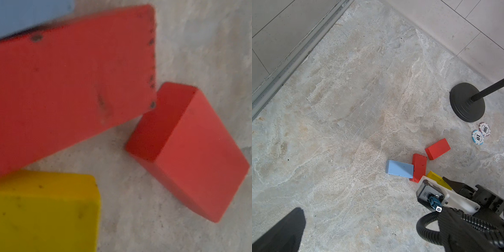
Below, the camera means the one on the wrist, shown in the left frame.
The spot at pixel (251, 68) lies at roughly 6.4in from the camera.
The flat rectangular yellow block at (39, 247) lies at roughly 2.9in from the camera.
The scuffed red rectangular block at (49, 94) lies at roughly 2.8in from the camera.
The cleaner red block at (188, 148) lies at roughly 4.6in from the camera.
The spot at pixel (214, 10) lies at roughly 5.2in from the camera.
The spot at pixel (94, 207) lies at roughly 3.0in from the camera.
